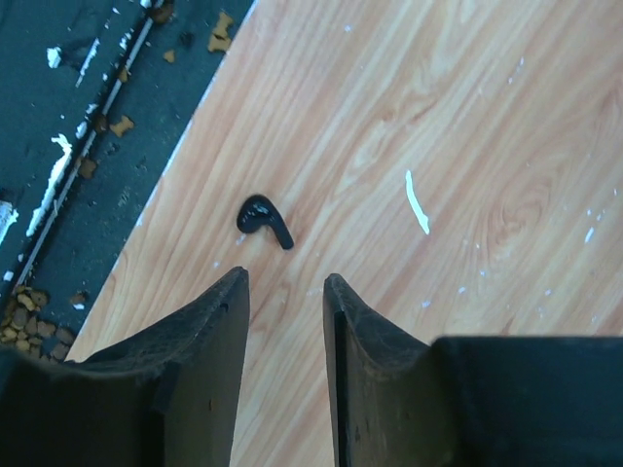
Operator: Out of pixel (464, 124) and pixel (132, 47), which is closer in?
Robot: pixel (132, 47)
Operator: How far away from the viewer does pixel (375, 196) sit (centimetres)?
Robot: 20.1
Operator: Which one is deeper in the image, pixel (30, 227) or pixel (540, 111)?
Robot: pixel (540, 111)
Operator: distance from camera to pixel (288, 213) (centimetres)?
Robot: 19.4
